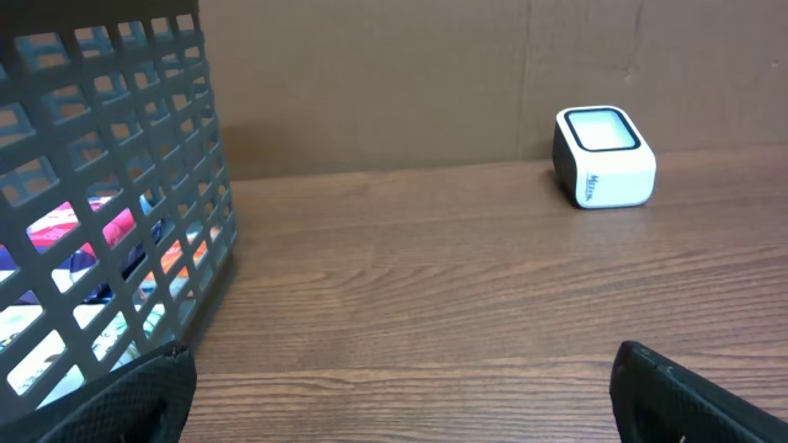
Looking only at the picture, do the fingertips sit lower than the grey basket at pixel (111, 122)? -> yes
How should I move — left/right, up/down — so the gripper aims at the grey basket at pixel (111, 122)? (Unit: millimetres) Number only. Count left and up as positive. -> [158, 25]
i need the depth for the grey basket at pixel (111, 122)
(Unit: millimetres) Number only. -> 222
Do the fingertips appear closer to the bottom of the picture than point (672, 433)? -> no
